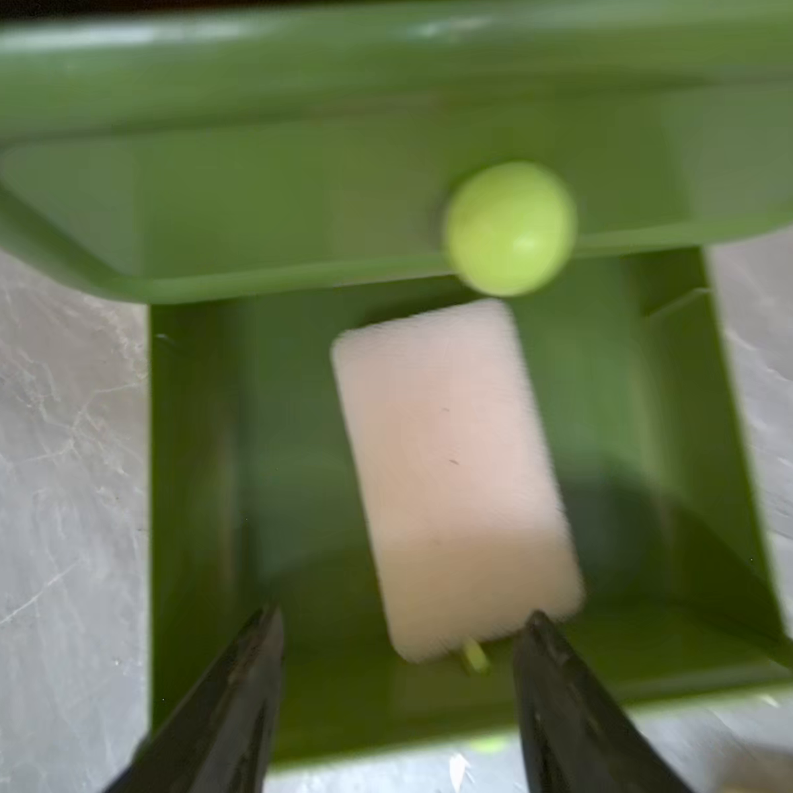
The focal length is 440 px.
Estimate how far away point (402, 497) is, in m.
0.161
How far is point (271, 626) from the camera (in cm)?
9.1
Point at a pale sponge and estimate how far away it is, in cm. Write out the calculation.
Location: (453, 473)
Edge pixels: (362, 501), (549, 456)
Span in pixels = √((549 − 362)² + (501 − 456)²) = 192 px
Physical span ≈ 7.2 cm
Depth = focal length × physical span ÷ span in pixels = 440 × 7.2 ÷ 192 = 16.5 cm
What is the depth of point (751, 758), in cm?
18.0
